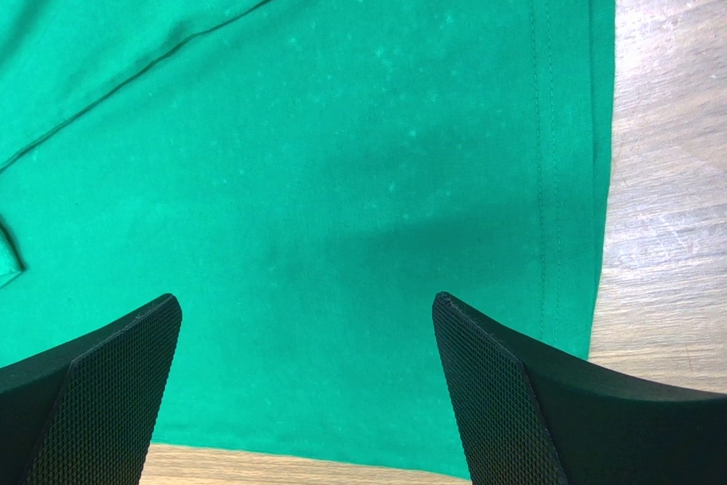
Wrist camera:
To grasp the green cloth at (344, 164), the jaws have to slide right.
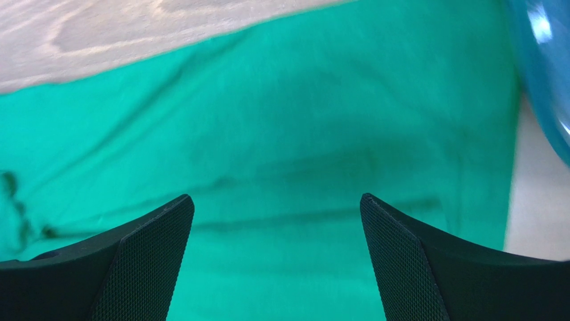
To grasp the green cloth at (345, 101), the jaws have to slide right.
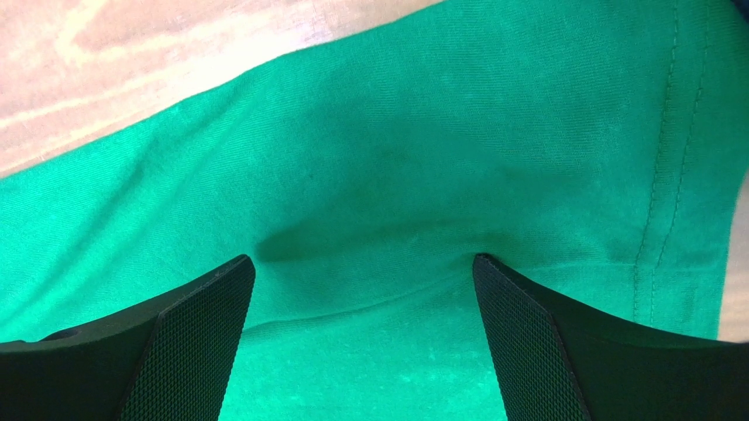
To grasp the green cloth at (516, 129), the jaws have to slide right.
